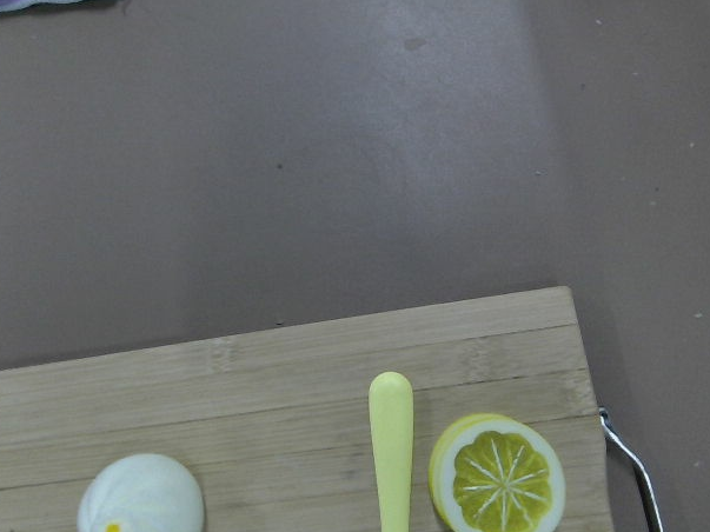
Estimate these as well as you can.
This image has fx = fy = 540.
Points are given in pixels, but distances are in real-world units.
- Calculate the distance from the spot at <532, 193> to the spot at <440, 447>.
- About 15.0cm, straight-line.
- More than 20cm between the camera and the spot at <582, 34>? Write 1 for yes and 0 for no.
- 1
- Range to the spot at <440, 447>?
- Close to 26.0cm.
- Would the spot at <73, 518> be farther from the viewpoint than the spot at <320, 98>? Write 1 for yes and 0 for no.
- 0
